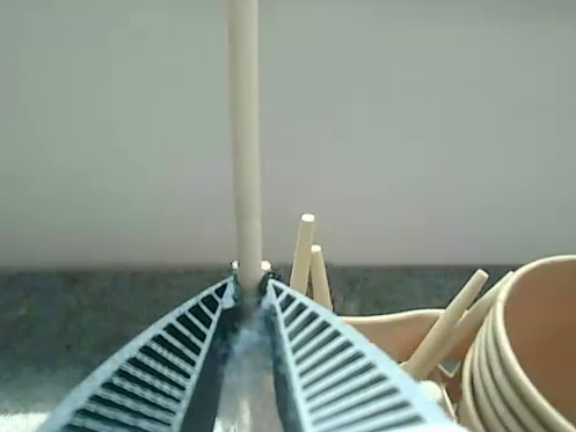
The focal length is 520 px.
closer to camera: the spot at pixel (522, 337) or the spot at pixel (26, 132)?

the spot at pixel (522, 337)

Do you think the spot at pixel (115, 393) or the spot at pixel (380, 183) is closer to the camera?

the spot at pixel (115, 393)

Say whether the spot at pixel (531, 19) sits closer to the lens than the spot at pixel (369, 193) does. Return a boolean.

true

What's the depth of the spot at pixel (147, 58) in this frame (cm)? No need to be exact. Don't use digits.

twenty-seven centimetres

How far apart, point to point, are the spot at pixel (380, 183) and the spot at pixel (26, 132) (cm)? No need to be exact. Don't use digits.

twenty-three centimetres

